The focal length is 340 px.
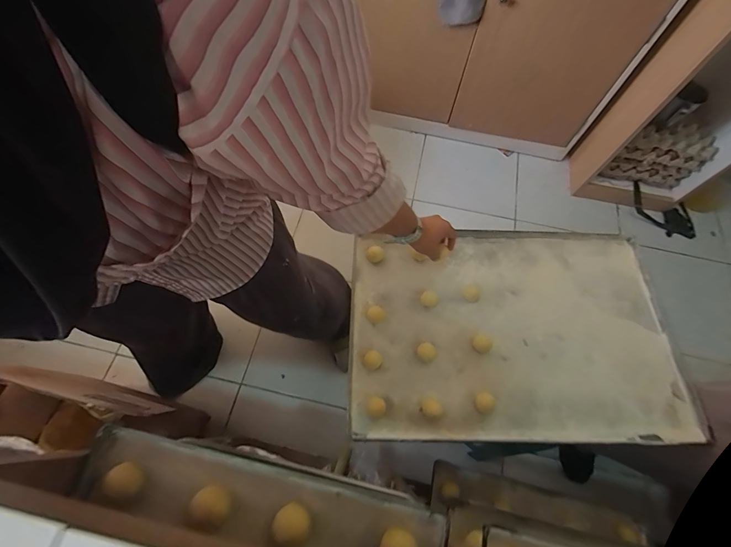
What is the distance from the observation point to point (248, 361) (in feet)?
3.510

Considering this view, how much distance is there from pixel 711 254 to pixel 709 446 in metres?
1.097

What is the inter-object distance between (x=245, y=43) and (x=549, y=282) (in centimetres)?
70.7

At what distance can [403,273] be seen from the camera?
699mm

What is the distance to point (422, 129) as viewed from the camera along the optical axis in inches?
57.45

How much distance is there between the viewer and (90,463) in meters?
0.376

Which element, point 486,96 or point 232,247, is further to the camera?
point 486,96

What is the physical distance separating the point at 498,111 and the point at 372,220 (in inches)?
52.95

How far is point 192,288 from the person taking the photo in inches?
20.48

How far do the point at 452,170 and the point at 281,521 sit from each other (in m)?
1.376

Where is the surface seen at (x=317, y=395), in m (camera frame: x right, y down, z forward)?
(-0.147, 0.372, 1.030)

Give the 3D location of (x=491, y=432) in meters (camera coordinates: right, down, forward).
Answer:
(0.221, 0.278, 0.592)

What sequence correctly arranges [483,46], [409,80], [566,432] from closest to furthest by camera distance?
[566,432] → [483,46] → [409,80]

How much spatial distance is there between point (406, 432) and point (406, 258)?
13.02 inches

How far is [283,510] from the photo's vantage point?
0.368m

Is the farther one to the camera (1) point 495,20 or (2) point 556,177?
(2) point 556,177

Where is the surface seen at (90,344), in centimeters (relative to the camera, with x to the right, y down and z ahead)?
(-83.8, 21.7, 103.3)

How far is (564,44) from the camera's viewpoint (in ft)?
3.856

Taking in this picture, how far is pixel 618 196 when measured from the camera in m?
1.336

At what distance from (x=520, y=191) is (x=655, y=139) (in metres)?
0.448

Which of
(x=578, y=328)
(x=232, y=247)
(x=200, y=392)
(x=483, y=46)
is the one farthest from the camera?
(x=483, y=46)

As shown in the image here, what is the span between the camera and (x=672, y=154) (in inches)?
45.80
